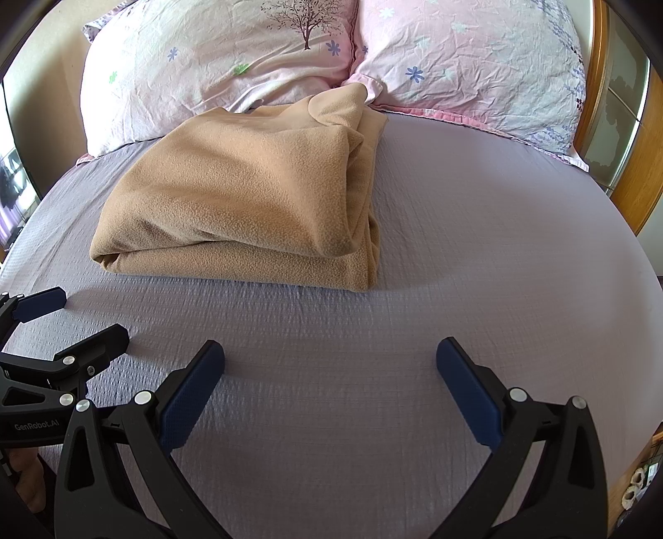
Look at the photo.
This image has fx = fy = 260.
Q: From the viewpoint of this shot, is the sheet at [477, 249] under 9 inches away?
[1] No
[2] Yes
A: 2
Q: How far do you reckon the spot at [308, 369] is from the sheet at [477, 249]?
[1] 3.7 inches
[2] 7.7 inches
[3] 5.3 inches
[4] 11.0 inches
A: 3
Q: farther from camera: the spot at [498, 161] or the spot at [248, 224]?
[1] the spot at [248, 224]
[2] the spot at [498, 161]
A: 2
